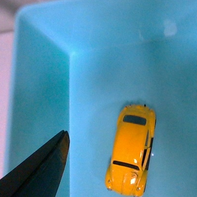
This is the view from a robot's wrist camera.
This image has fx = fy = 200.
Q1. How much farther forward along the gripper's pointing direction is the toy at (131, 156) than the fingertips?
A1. 0.060m

